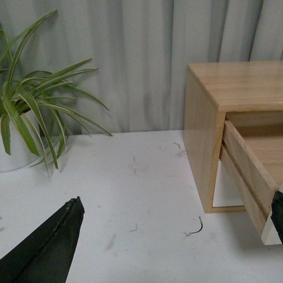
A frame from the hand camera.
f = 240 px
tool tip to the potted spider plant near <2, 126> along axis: 29.0 cm
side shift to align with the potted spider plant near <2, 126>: 26.4 cm left
